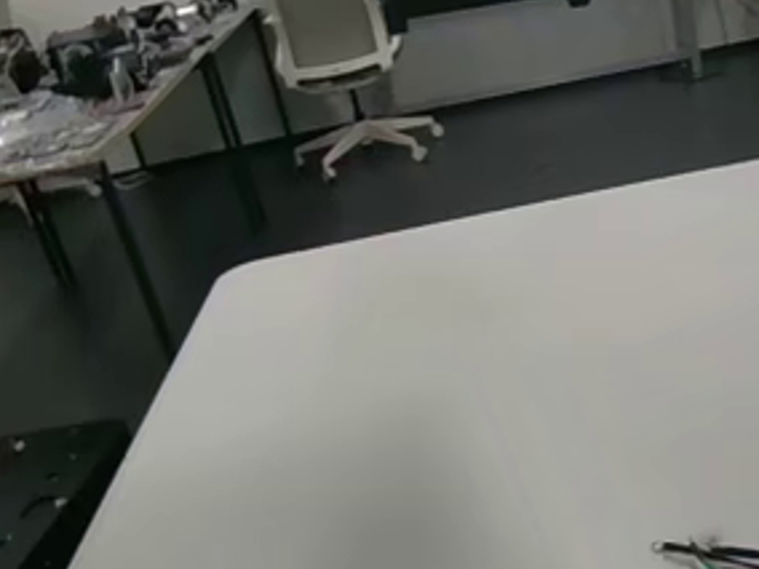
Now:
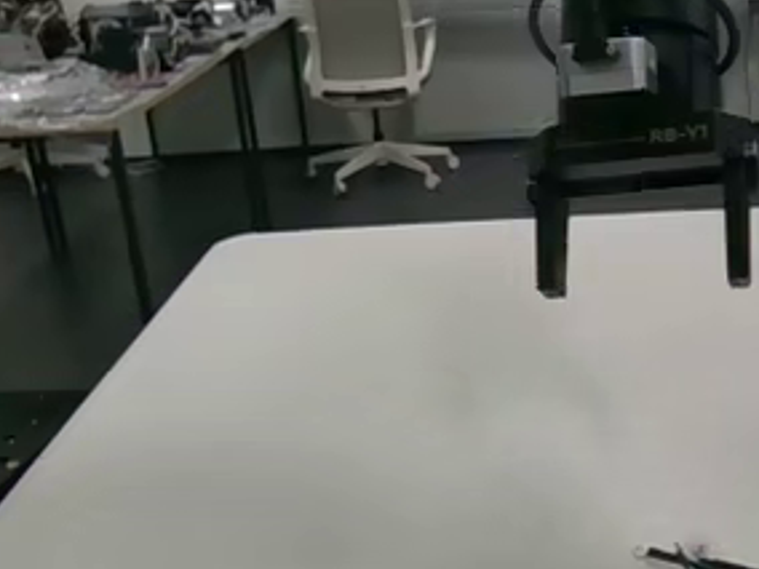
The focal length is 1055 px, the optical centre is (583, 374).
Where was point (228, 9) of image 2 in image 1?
[191, 12]
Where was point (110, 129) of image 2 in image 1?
[97, 160]
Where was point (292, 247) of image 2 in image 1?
[292, 270]
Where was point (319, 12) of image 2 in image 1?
[281, 1]
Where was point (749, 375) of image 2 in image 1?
[743, 349]
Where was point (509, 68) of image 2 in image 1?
[478, 27]
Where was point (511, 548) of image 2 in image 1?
[538, 561]
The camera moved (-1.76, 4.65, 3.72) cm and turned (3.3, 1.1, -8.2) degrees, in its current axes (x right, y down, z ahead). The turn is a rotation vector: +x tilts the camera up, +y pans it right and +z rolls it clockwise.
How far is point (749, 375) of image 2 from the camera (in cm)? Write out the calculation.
In image 1: (743, 349)
Lens distortion: small
With the camera's turn undone = (743, 349) rotated by (-3.3, -1.1, 8.2) degrees = (720, 431)
Disparity in y = 431 - 375 = 56 px
Pixels from centre = 431 - 374 = 57 px
Depth = (focal length · move down - pixels from centre · move ahead) / disparity = (1055 · 4.65 - 57 · 3.72) / 56 = (4905.75 - 212.04) / 56 = 4693.71 / 56 = 83.8 cm
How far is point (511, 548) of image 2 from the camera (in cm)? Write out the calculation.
In image 1: (538, 561)
Lens distortion: small
With the camera's turn undone = (538, 561) rotated by (-3.3, -1.1, 8.2) degrees = (486, 615)
Disparity in y = 615 - 548 = 67 px
Pixels from centre = 615 - 374 = 241 px
Depth = (focal length · move down - pixels from centre · move ahead) / disparity = (1055 · 4.65 - 241 · 3.72) / 67 = (4905.75 - 896.52) / 67 = 4009.23 / 67 = 59.8 cm
